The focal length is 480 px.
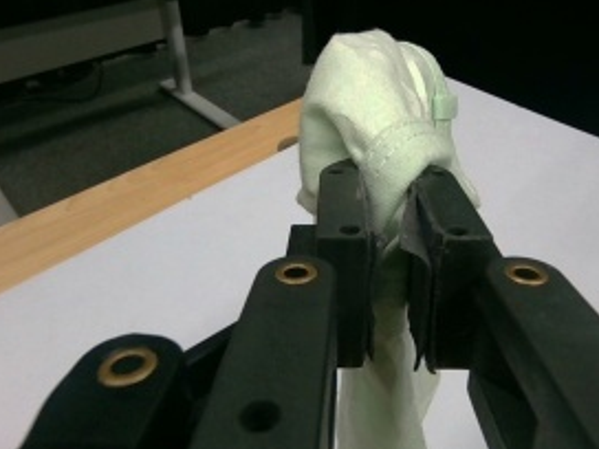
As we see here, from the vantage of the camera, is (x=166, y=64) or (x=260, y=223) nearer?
(x=260, y=223)

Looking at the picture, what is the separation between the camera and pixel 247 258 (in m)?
0.390

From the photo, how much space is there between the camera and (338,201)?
92 millimetres

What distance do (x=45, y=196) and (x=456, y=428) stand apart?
5.083ft

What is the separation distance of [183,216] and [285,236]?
3.63 inches

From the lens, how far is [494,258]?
78 millimetres

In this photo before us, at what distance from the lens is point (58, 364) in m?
0.322

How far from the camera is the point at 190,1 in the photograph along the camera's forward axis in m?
2.319

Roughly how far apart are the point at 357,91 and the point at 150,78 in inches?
89.11

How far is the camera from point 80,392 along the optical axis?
5.9cm

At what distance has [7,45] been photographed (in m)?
1.533

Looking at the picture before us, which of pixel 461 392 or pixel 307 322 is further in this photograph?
pixel 461 392

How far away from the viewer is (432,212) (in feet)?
0.282

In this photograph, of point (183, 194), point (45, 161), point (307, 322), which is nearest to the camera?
point (307, 322)

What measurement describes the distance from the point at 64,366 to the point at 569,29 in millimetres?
941

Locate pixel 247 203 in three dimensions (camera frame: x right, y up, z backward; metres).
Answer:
(-0.046, 0.019, -0.443)

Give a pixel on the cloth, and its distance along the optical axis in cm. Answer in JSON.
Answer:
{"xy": [377, 128], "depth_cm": 10.4}

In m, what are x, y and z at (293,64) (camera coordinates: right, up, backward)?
(-0.021, 0.757, -2.267)
